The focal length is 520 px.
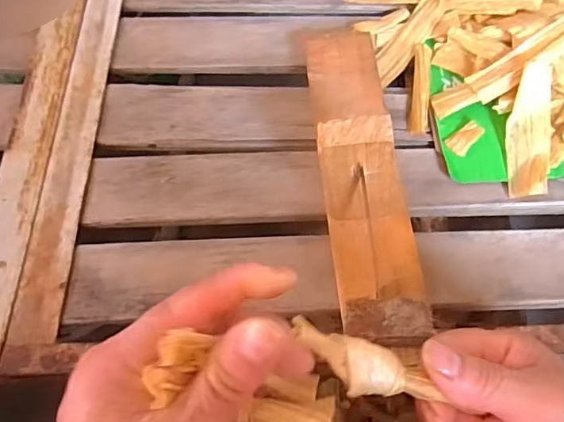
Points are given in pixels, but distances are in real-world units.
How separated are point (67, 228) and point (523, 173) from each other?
350mm

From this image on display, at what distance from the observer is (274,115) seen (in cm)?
44.0

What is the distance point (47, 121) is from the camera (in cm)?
46.2

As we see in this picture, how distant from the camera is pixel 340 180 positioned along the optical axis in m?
0.32

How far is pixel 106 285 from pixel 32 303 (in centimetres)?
4.9

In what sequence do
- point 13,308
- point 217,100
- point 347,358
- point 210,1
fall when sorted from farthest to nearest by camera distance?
point 210,1 → point 217,100 → point 13,308 → point 347,358

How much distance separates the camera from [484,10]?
433 mm

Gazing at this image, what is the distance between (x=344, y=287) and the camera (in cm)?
35.6

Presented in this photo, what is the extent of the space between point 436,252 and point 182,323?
0.730ft

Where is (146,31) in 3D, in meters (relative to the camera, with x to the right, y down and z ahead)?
(-0.119, -0.163, 0.491)

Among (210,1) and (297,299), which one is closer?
(297,299)

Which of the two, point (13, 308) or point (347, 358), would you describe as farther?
point (13, 308)

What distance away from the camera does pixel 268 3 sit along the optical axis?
1.637 feet

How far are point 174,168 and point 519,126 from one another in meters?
0.28

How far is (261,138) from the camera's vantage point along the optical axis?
0.43 metres

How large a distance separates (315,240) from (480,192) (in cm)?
13.4

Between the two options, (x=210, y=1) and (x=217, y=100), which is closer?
(x=217, y=100)

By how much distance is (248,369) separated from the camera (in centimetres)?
20.1

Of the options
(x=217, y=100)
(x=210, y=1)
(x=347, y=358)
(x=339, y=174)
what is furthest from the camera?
(x=210, y=1)

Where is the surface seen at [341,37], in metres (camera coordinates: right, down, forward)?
(0.052, -0.149, 0.441)

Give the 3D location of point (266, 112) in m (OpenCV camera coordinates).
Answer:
(-0.012, -0.083, 0.444)

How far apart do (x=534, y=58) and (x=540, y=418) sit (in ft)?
0.95

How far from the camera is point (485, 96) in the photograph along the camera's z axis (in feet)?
1.31
